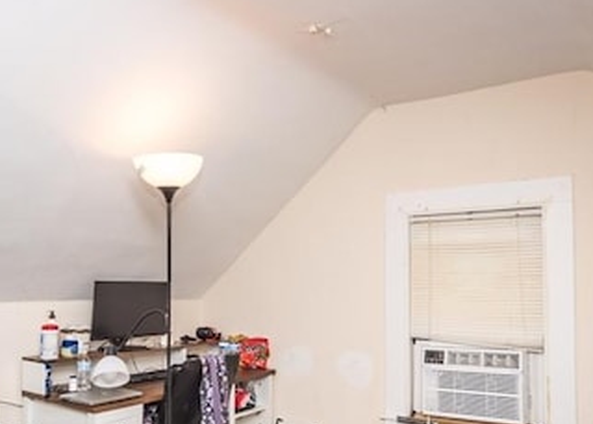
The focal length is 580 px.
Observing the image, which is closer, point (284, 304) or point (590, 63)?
point (590, 63)

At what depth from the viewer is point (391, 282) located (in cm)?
356

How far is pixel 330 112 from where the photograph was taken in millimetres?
3451

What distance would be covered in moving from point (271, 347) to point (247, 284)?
1.55 feet

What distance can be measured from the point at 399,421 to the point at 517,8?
88.8 inches

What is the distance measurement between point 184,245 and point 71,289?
744mm

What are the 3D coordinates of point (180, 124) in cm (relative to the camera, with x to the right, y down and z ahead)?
(-56, -41, 272)

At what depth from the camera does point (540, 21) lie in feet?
8.46

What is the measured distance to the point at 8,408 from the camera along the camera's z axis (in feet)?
9.16

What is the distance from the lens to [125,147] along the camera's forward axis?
2615 mm

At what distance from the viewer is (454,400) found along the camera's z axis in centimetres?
337

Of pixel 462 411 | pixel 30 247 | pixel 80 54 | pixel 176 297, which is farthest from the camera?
pixel 176 297

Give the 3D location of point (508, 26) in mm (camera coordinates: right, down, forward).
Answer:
(863, -759, 2635)

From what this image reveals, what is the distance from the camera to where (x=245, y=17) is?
242 cm

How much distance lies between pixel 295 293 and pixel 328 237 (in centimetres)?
44

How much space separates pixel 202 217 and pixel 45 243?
981 millimetres

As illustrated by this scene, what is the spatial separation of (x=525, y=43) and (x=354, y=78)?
0.81 meters

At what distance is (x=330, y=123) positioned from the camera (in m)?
3.55

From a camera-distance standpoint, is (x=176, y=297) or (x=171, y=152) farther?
(x=176, y=297)

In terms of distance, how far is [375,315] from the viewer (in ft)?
11.8

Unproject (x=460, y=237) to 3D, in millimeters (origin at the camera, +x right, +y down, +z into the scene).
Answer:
(917, 164, 3457)

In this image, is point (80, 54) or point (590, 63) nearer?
point (80, 54)

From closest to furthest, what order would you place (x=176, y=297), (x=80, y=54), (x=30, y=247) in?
(x=80, y=54) → (x=30, y=247) → (x=176, y=297)
